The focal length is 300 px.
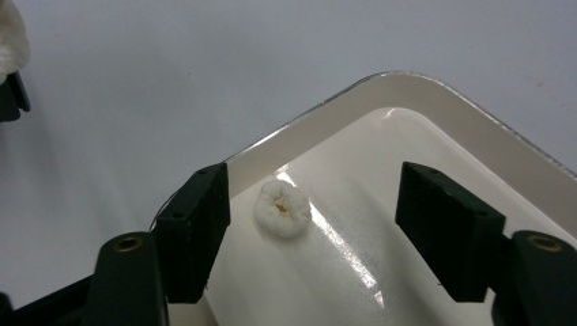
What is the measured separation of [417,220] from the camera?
3.35 inches

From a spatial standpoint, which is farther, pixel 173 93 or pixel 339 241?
pixel 173 93

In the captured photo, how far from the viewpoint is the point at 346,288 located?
112mm

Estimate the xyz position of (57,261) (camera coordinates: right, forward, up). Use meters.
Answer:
(-0.103, 0.132, -0.045)

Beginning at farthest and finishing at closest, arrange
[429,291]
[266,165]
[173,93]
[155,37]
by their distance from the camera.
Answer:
[155,37] > [173,93] > [266,165] > [429,291]

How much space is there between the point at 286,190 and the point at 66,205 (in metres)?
0.112

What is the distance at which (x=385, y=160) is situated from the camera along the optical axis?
0.451 feet

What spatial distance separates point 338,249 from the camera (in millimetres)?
120

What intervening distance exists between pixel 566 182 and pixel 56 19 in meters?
0.331

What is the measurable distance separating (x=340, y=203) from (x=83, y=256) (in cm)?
11.7

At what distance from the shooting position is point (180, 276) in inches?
2.54

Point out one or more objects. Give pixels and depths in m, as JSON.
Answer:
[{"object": "white tray", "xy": [437, 102], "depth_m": 0.138}]

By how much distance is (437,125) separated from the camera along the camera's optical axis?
5.58 inches

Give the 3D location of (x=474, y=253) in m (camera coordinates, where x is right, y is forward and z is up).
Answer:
(0.041, 0.065, -0.020)

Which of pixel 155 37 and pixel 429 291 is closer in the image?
pixel 429 291

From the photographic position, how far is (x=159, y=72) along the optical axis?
18.8 cm

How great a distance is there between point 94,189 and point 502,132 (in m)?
0.190

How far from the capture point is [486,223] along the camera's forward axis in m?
0.063
